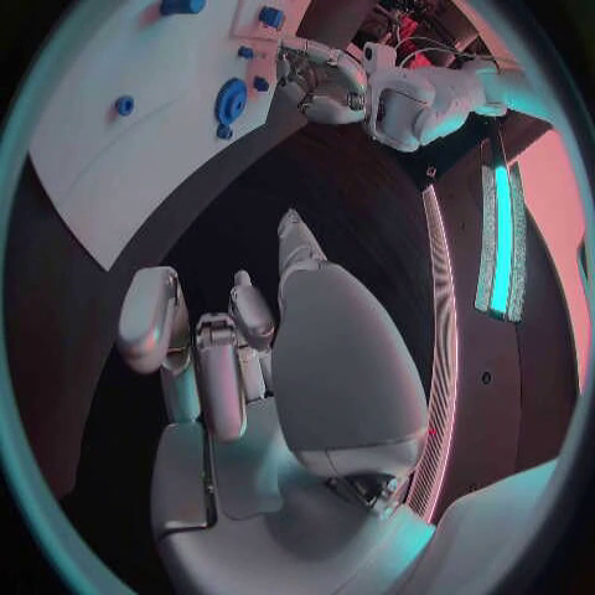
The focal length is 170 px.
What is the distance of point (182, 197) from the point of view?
9.37 inches

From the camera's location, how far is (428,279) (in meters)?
1.256

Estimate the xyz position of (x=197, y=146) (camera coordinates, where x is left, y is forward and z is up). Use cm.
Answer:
(14.3, 18.8, 18.0)

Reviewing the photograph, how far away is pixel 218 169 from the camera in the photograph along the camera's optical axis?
0.293 meters

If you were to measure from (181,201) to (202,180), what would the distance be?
56mm

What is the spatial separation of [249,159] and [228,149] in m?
0.136

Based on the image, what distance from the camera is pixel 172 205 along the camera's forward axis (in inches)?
8.74

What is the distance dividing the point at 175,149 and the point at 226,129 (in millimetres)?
93

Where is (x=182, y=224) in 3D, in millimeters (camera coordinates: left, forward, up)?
(223, 283, 116)

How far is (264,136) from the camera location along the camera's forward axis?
0.384 metres

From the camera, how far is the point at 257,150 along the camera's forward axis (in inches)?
15.94

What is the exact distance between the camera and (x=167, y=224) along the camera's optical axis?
0.773 ft

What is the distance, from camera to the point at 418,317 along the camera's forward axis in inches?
41.35

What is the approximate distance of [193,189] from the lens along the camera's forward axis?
0.255m

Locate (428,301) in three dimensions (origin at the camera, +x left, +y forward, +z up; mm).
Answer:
(-1177, 1171, -40)
